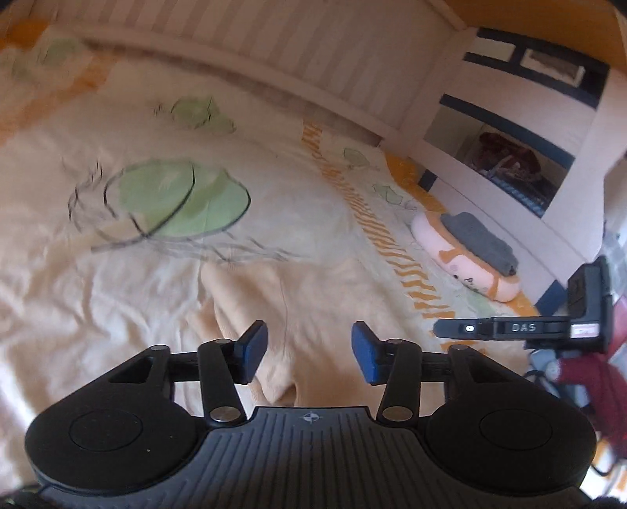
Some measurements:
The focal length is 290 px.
Which would the camera see as farther away: the folded grey cloth at pixel x=478, y=239 or the bedspread at pixel x=118, y=274?
folded grey cloth
what depth is the pink plush cushion at pixel x=443, y=251 at
Give it in inches. A rough figure will do. Number only.
25
From the camera's viewpoint, is the white slatted bed rail at pixel x=274, y=51 closer in than the surface at x=472, y=264?
no
What is the Euclidean distance between the white slatted bed rail at pixel x=274, y=51 and the surface at x=331, y=101, in inches? A rough figure will do. Number only.
13
Please report the distance between the lens and the surface at x=131, y=335. Give it in inches. A rough figure will do. Number only.
7
